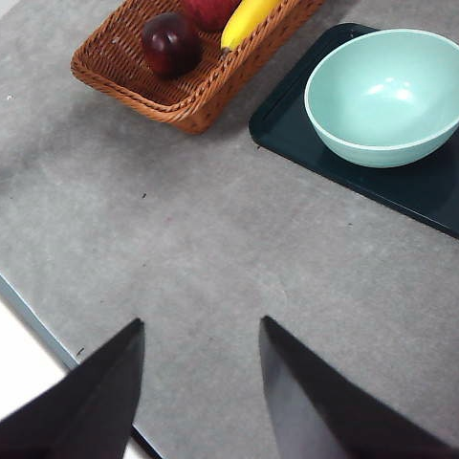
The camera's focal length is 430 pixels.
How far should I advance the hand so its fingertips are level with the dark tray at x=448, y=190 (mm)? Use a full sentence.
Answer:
The axial distance from the jaws to the dark tray at x=448, y=190 is 214 mm.
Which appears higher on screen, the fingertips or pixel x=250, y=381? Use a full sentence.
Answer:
The fingertips are higher in the photo.
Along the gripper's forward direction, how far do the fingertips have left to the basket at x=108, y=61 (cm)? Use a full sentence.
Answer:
Along the tool axis, the basket at x=108, y=61 sits beyond the tool tip by 42.5 cm.
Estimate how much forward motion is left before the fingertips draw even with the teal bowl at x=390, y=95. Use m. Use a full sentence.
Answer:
The approach-axis offset between the TCP and the teal bowl at x=390, y=95 is 0.291 m.
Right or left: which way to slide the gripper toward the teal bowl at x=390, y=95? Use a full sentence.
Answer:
The lateral correction needed for the teal bowl at x=390, y=95 is to the right.
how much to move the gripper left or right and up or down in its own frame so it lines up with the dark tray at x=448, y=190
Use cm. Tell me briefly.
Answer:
Move 18.9 cm to the right and 2.1 cm down.
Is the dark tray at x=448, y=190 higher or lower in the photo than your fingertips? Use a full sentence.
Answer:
In the photo, the dark tray at x=448, y=190 appears higher than the fingertips.
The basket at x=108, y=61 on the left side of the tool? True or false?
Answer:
true
